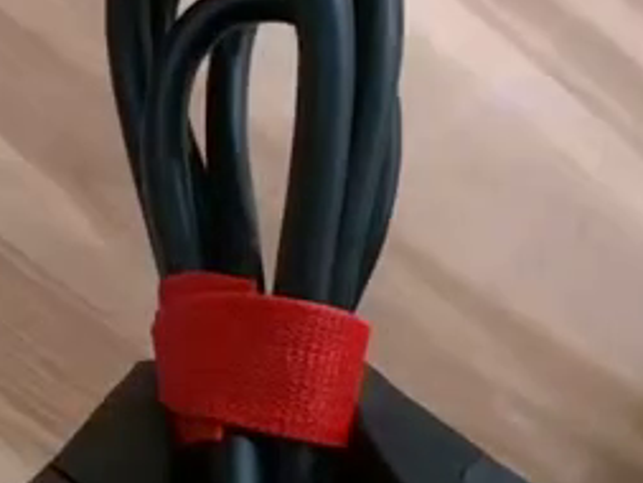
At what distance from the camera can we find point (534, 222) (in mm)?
207

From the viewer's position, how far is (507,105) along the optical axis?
204mm

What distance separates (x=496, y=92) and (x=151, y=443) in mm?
149

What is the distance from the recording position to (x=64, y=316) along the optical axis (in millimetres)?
167

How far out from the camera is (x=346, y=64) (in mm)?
87

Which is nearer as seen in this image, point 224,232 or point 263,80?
point 224,232

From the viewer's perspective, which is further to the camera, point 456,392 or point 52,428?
point 456,392

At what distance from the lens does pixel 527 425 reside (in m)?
0.207

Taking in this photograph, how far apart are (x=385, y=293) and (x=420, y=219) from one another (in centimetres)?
1.9

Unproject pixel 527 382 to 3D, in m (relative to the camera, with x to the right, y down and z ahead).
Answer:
(0.047, 0.033, 0.207)

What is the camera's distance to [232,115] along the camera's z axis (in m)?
0.100

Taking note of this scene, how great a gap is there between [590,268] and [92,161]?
12.2cm

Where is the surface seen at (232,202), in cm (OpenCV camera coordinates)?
(-1.1, -0.5, 9.8)

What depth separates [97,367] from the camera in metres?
0.170

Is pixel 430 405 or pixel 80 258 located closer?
pixel 80 258

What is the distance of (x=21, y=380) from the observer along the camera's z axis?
0.537 feet

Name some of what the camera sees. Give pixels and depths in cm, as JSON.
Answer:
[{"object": "red strap", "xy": [268, 367], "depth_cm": 7.9}]

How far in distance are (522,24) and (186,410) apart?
15.4 cm
